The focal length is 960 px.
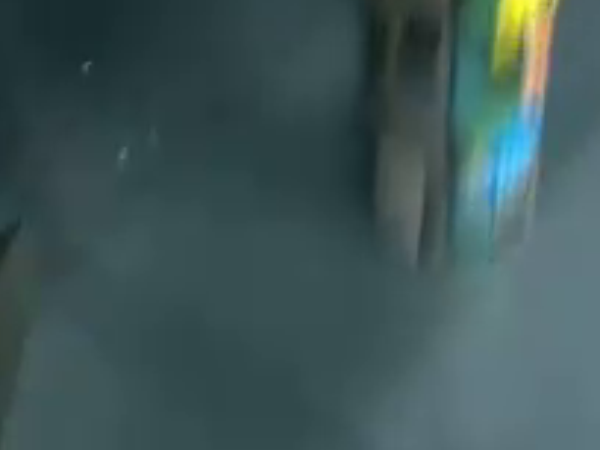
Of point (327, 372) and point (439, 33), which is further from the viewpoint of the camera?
point (327, 372)

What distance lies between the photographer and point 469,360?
36.8cm

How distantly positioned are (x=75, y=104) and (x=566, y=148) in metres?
0.211

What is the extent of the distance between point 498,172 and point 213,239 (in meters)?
0.136

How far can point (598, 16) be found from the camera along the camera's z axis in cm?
48.4

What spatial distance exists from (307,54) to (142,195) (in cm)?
11.6

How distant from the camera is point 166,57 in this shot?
0.426 metres

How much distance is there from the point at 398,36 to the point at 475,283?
0.399ft

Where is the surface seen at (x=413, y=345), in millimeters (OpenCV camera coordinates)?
(45, 48, 376)

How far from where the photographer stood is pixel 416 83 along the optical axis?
32.2 cm

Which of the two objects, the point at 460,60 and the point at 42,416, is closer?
the point at 460,60

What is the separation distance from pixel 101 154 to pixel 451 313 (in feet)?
0.533

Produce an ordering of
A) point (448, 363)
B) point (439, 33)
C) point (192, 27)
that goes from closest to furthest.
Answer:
1. point (439, 33)
2. point (448, 363)
3. point (192, 27)

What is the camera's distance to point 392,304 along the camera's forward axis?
15.36 inches

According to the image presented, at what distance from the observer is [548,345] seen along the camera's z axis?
14.43 inches

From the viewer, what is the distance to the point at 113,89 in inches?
16.16

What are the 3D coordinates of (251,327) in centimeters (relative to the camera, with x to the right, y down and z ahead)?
(-1.9, 4.3, 39.4)

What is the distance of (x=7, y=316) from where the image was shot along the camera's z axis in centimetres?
11.6

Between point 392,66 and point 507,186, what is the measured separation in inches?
2.84

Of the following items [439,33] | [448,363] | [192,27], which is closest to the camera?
[439,33]

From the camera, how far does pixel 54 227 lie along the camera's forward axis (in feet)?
1.358

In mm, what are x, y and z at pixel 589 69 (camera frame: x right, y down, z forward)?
(139, -73, 461)

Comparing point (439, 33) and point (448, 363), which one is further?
point (448, 363)
